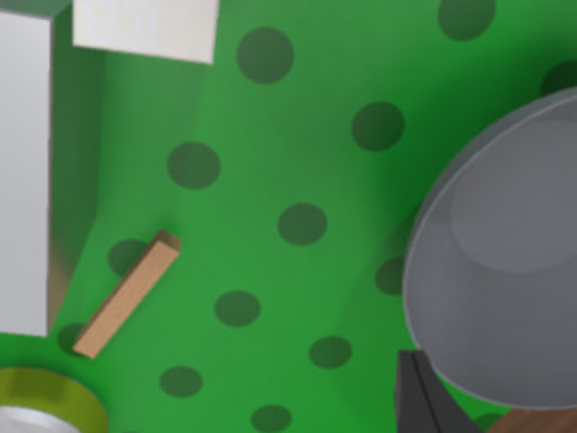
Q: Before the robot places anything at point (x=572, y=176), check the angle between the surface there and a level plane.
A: ~0°.
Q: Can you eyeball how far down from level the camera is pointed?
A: ~59°.
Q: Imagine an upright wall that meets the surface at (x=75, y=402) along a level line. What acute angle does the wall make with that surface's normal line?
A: ~90°.
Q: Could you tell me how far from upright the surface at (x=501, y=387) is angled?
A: ~17°.
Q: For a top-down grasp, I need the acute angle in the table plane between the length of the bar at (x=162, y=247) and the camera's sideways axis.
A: ~52°.
